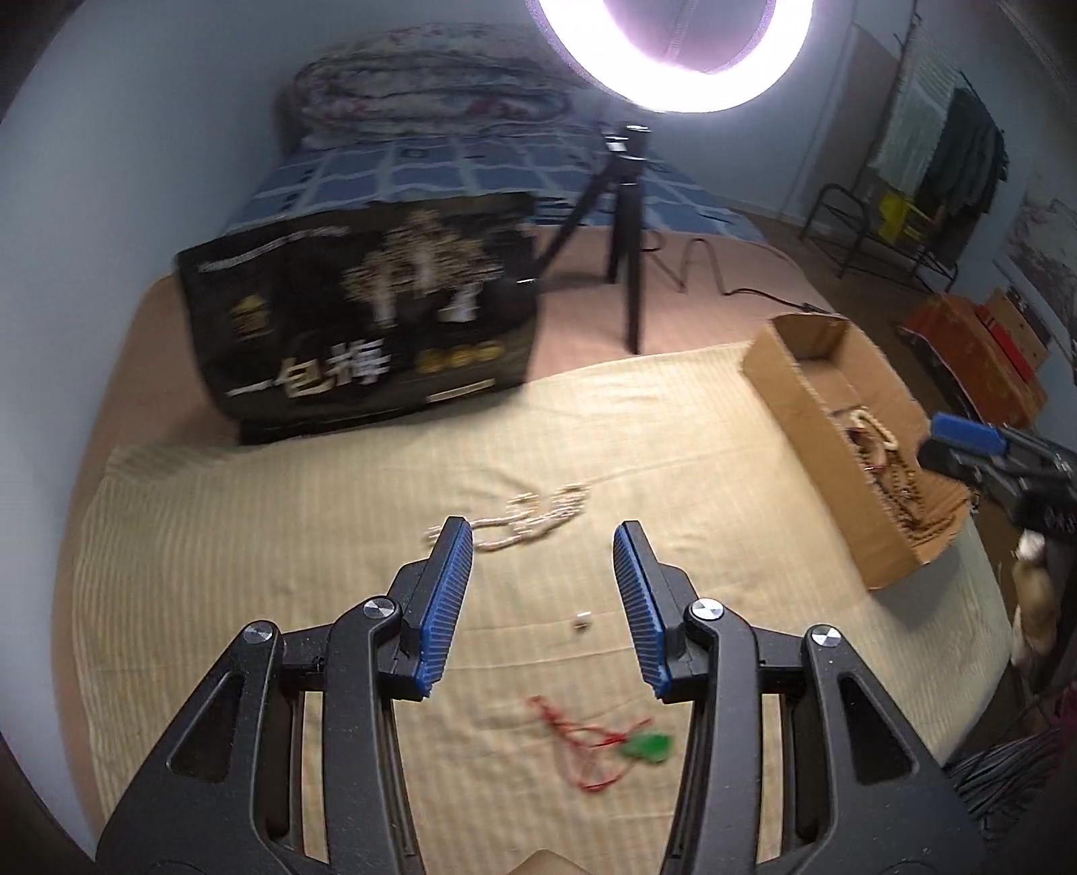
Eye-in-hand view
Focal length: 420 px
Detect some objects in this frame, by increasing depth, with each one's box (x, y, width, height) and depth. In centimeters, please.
1. green pendant red cord: [528, 696, 144, 96]; 17.3 cm
2. black plastic bag: [177, 193, 360, 249]; 22.4 cm
3. black tripod: [535, 125, 115, 230]; 28.2 cm
4. cardboard box: [742, 314, 227, 275]; 38.6 cm

